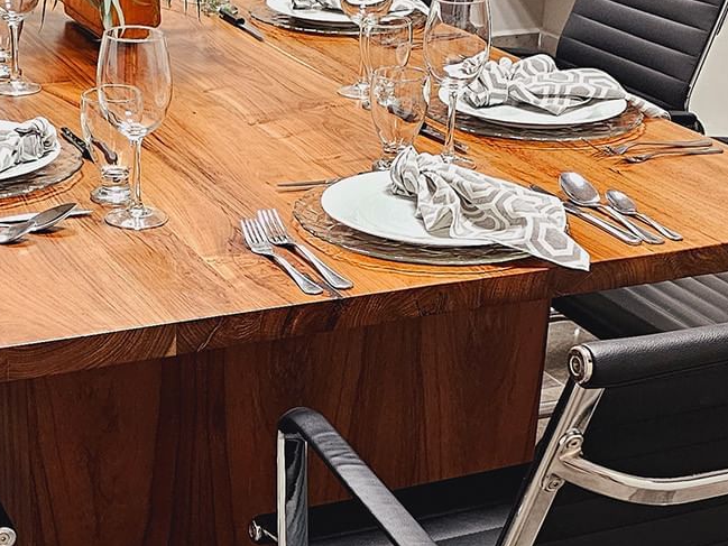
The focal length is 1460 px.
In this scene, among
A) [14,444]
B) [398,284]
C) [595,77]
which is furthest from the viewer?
[595,77]

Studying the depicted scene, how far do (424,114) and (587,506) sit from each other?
0.66m

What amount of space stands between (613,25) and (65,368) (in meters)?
1.96

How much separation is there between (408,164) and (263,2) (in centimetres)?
123

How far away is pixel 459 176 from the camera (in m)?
1.87

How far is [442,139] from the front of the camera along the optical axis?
224cm

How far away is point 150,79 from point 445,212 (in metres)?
0.40

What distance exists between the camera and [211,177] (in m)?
2.04

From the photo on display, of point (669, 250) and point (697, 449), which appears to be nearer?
point (697, 449)

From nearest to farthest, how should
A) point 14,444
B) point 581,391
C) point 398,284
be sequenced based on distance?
point 581,391, point 398,284, point 14,444

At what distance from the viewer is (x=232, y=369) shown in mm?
2118

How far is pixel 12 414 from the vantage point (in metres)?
2.04

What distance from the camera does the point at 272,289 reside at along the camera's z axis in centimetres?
169

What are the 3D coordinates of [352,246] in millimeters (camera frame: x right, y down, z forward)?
(-14, -34, 1810)

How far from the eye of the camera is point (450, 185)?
186 centimetres

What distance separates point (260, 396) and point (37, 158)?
486mm

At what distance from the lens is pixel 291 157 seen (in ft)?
7.00

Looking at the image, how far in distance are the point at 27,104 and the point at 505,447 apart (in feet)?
3.17

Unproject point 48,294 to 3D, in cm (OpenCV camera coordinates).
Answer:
(-36, 2, 166)

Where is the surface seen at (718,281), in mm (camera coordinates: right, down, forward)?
(636, 13, 2707)

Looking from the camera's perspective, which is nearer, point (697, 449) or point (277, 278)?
point (697, 449)

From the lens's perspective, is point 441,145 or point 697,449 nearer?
point 697,449

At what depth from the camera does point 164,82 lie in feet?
5.83
